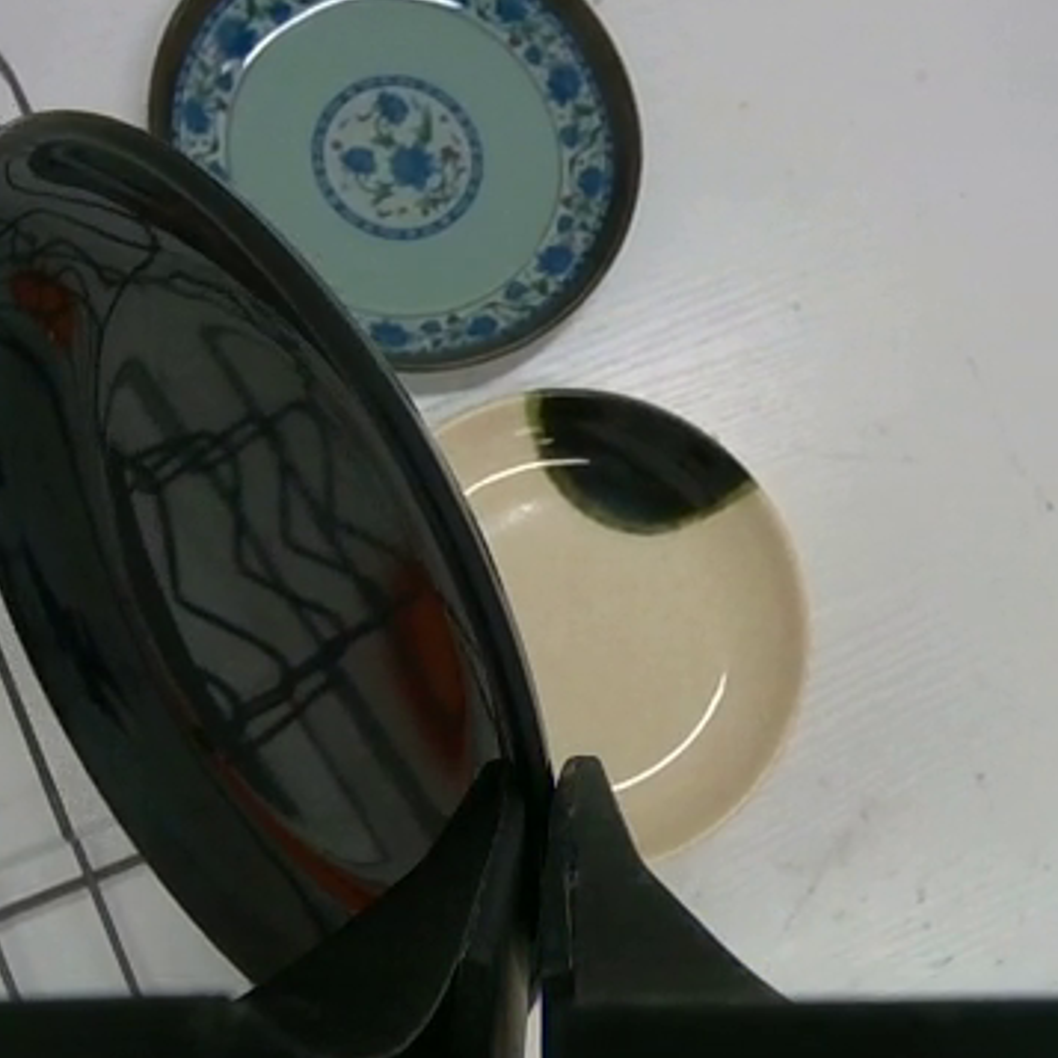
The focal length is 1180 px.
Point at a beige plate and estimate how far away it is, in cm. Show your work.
Location: (647, 558)
Endpoints: (579, 392), (729, 810)
Span in pixels = sqrt((729 - 579)**2 + (810 - 392)**2) = 444 px
True span ~ 14.3 cm
Distance = focal length * true span / span in pixels = 1180 * 14.3 / 444 = 38.0 cm
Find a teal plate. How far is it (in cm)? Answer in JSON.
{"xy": [416, 105], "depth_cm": 37.7}
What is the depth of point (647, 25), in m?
0.397
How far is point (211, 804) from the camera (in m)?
0.202
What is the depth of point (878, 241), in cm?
40.8
